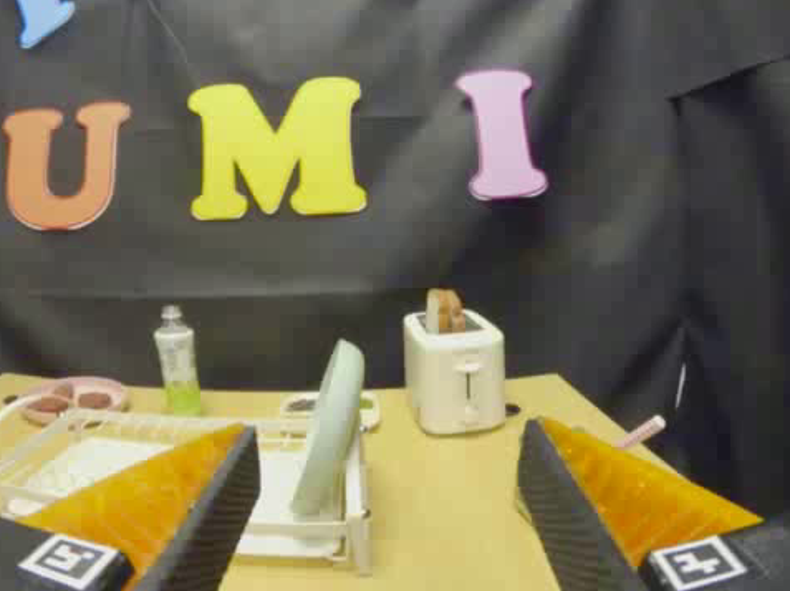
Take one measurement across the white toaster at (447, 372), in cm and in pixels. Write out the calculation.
Physical size ≈ 14.0 cm
Edge pixels: (404, 375), (504, 369)
Size in the image = √((504 - 404)² + (375 - 369)²) = 100 px
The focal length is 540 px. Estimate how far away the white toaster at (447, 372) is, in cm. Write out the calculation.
Distance from the camera = focal length × physical size / size in the image = 540 × 14.0 / 100 = 75.6 cm
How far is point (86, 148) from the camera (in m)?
0.98
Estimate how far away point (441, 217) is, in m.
1.08
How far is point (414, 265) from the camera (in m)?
1.06
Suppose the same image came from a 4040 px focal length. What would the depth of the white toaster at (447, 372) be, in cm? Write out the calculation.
Distance from the camera = focal length × physical size / size in the image = 4040 × 14.0 / 100 = 565.6 cm
